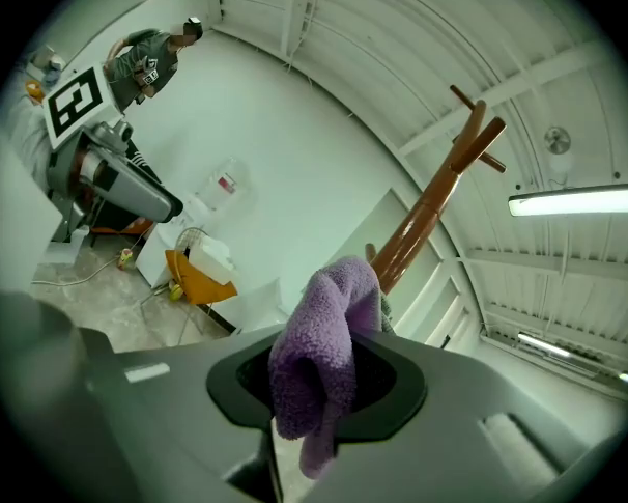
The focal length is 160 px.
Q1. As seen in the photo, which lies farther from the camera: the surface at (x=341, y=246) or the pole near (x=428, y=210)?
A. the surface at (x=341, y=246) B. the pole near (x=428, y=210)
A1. A

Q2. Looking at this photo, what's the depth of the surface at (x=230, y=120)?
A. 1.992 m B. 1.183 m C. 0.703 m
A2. B

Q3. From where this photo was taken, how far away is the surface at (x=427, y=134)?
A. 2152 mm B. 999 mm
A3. B

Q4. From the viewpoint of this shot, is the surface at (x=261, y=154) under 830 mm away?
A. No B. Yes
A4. A

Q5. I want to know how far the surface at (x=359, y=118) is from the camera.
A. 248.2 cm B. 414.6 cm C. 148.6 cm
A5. C

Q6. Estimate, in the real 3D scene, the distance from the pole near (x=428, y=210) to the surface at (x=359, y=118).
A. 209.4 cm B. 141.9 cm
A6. A

